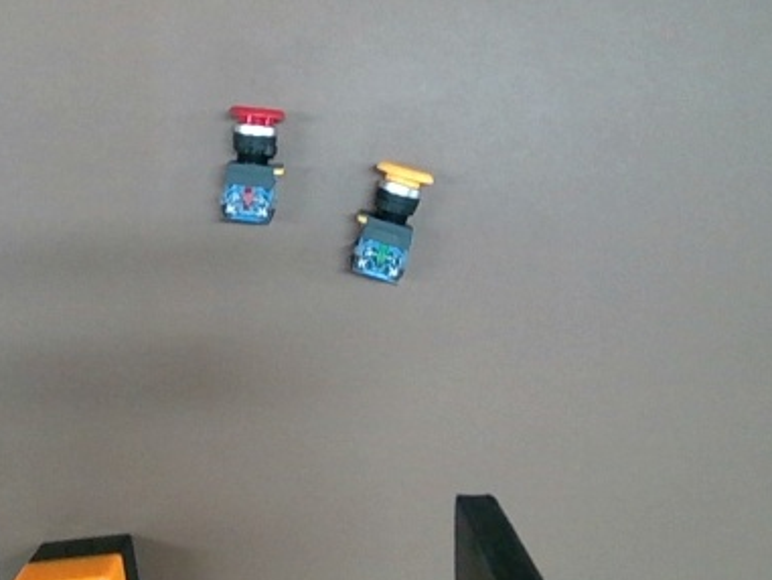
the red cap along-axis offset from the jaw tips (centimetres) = 37.2
